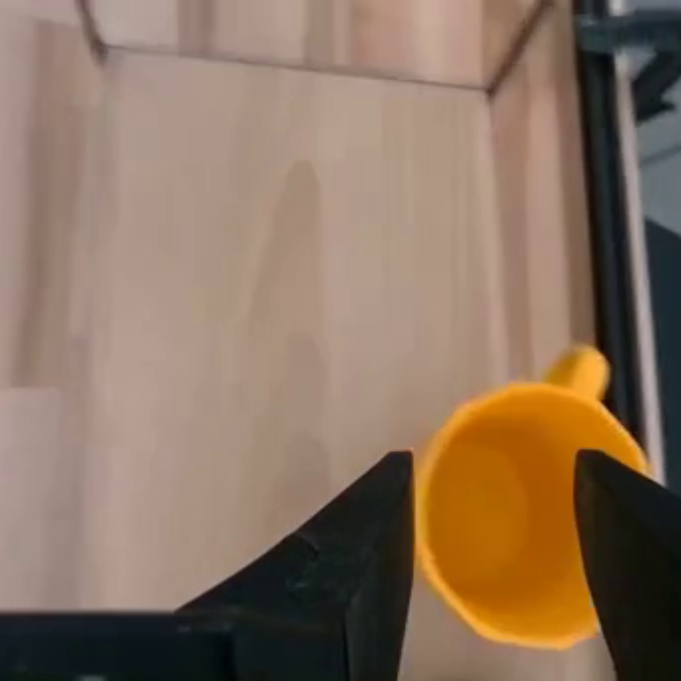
To point the jaws dead-on at the orange mug at pixel [506, 524], how much should they move horizontally and vertically in the gripper's own frame, in centimetres? Answer in JSON. Positive means right and down.
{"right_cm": 1.9, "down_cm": 11.8}
Please estimate how far the orange mug at pixel [506, 524] lies ahead of the gripper tips along its pointing axis. Measure in centimetres. Answer in JSON.
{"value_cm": 15.8}
